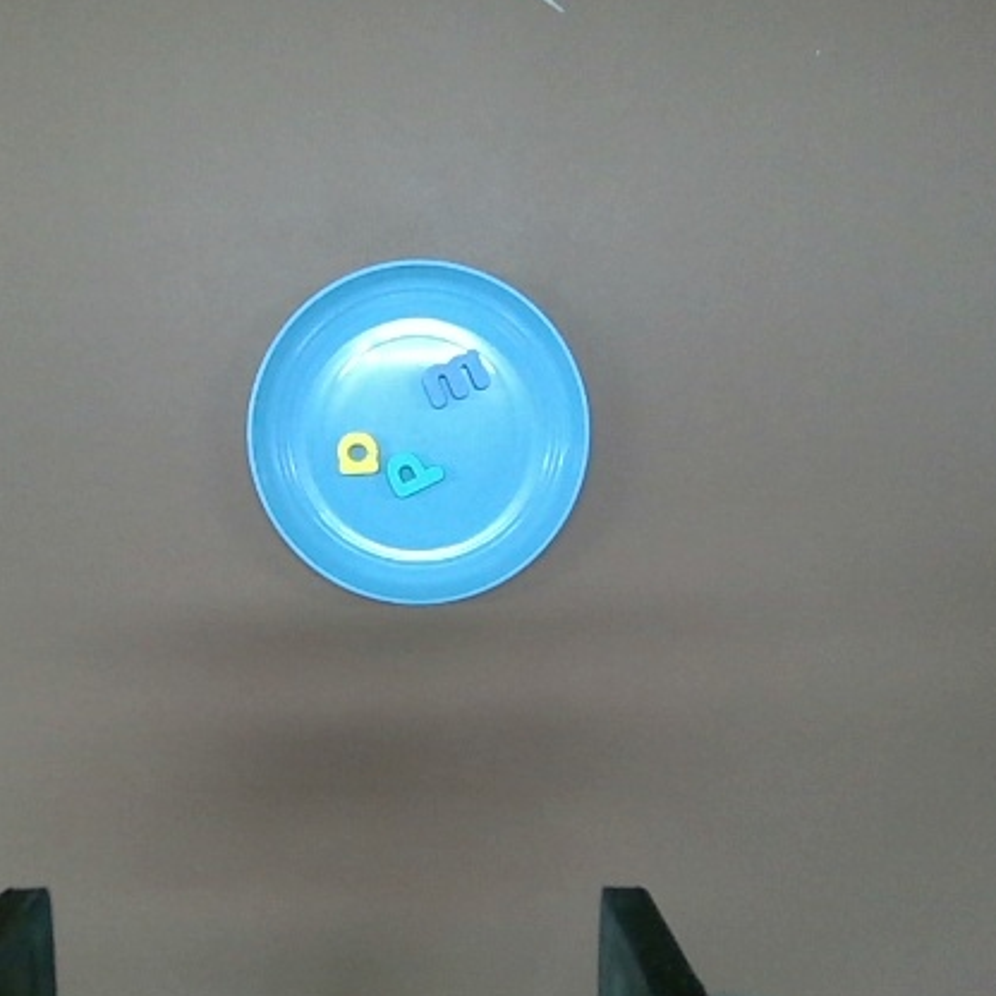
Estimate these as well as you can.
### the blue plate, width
That'd be about 0.198 m.

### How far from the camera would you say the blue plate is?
That's 0.560 m.

